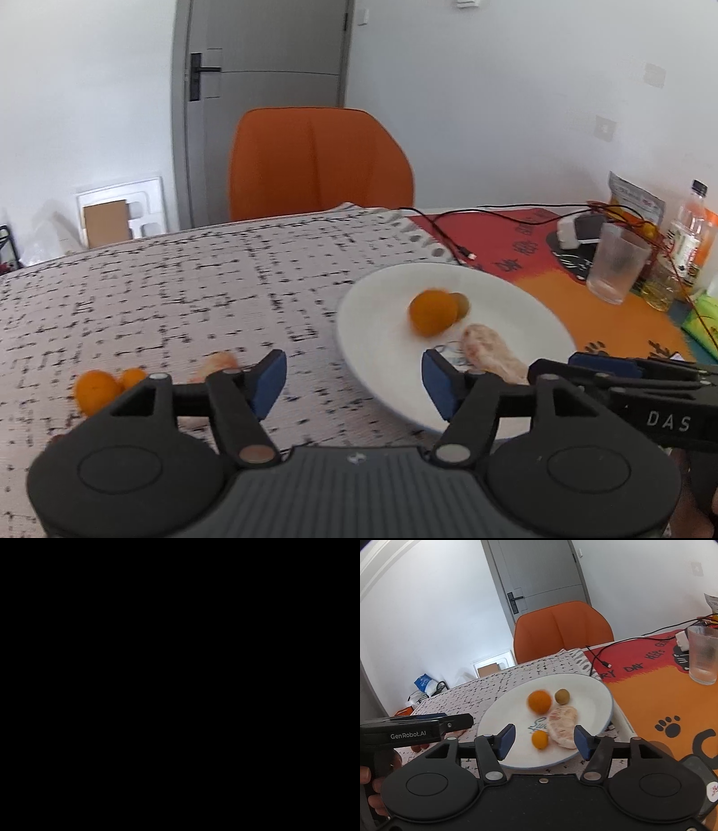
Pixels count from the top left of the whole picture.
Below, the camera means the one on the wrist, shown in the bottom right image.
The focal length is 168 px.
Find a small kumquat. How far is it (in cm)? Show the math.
Position in the image: (539, 739)
Edges: (539, 730), (539, 750)
Apparent size = 750 - 730 = 20 px
Actual size ~ 2.6 cm
Depth = focal length * actual size / apparent size = 168 * 2.6 / 20 = 21.8 cm
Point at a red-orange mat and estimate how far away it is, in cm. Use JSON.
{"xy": [662, 696], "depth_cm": 23.6}
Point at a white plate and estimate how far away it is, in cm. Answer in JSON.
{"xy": [595, 692], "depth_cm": 25.1}
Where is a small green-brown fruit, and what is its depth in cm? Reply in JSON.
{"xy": [562, 696], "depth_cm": 27.8}
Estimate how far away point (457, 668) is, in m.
1.775
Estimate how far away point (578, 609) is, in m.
0.758
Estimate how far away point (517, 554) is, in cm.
126.5
